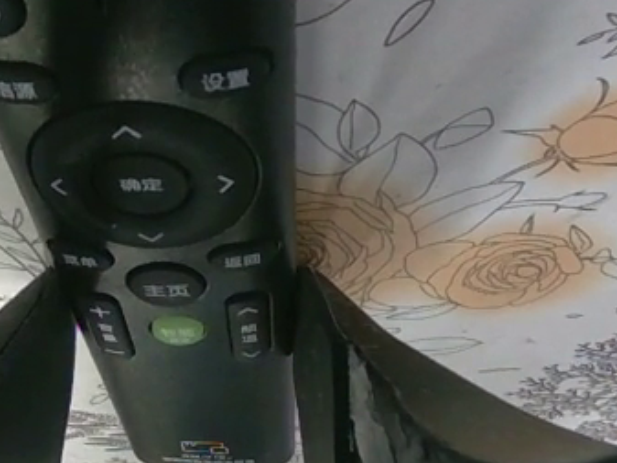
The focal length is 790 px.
Input: Find the distance between point (583, 418) and the camera. Give it in centimetres. Reply in plain English.
Output: Relative to the camera, point (583, 418) sits at a depth of 22.4 centimetres.
Input: Which of point (473, 297) or point (326, 328) is the shorter distance from the camera? Reply in plain English.
Output: The nearer to the camera, of point (473, 297) and point (326, 328), is point (326, 328).
Input: How far is point (173, 165) from where the picture was taken? Give it in centimetres. Reply in plain English.
Output: Relative to the camera, point (173, 165) sits at a depth of 10.0 centimetres.
Input: Looking at this photo, what's the depth of point (357, 244)? Give it in centimetres. Reply in plain English.
Output: The depth at point (357, 244) is 14.5 centimetres.
